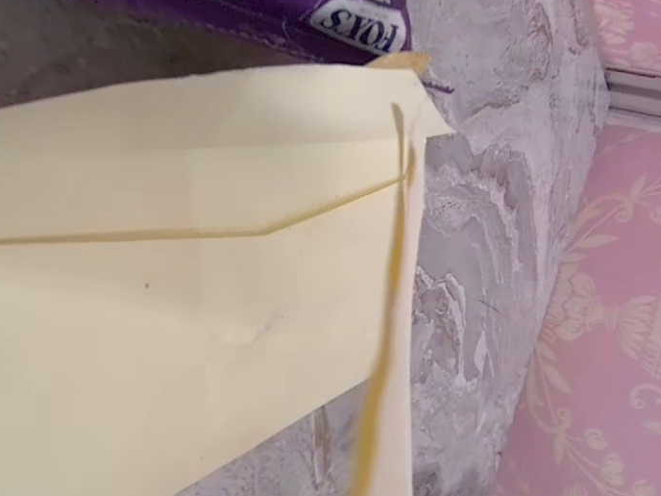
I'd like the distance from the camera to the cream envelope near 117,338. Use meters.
0.192 meters
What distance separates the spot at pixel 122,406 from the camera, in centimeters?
19.8 centimeters
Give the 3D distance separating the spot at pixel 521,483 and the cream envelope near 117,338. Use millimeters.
527 millimeters
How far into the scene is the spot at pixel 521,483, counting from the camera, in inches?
24.2 inches
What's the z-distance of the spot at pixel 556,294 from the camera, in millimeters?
634 millimeters
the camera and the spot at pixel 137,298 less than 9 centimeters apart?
nope
